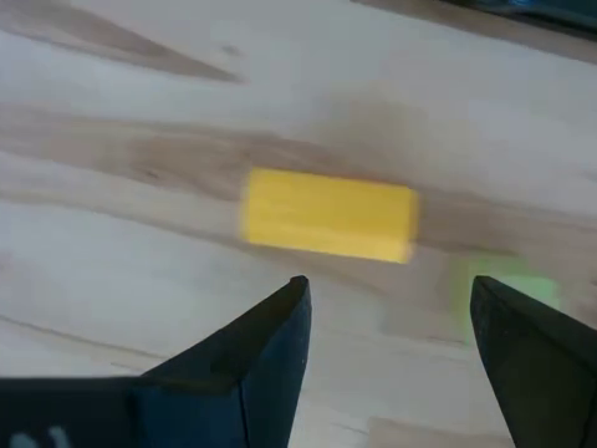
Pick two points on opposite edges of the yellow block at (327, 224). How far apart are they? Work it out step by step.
Real size ≈ 2.8 cm
Edge pixels: (324, 252), (334, 177)
Apparent size = sqrt((334 - 324)^2 + (252 - 177)^2) = 76 px
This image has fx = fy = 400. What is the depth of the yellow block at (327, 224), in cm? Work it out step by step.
Distance from the camera = focal length * real size / apparent size = 400 * 2.8 / 76 = 14.7 cm
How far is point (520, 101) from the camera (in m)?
0.157
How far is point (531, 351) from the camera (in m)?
0.075
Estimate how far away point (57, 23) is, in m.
0.152
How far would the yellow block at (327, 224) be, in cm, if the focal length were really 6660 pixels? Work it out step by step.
Distance from the camera = focal length * real size / apparent size = 6660 * 2.8 / 76 = 245.4 cm
